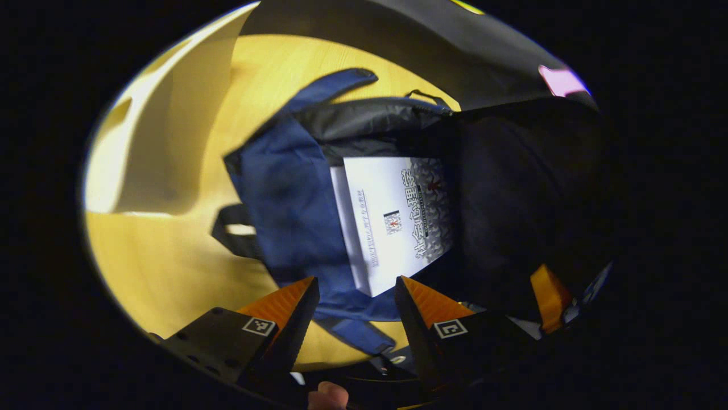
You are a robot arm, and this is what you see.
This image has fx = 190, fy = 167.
**What's the depth of pixel (251, 312) in this frame? Report lengths in inches.**
2.9 in

**what is distance of pixel (286, 167) to the camera
Report lengths in inches.**
6.4 in

**Find the distance between pixel (294, 98) and the camera. Report lengths in inches.**
7.6 in

**dist pixel (251, 312) to pixel (210, 180)? Report lengths in inches.**
6.6 in

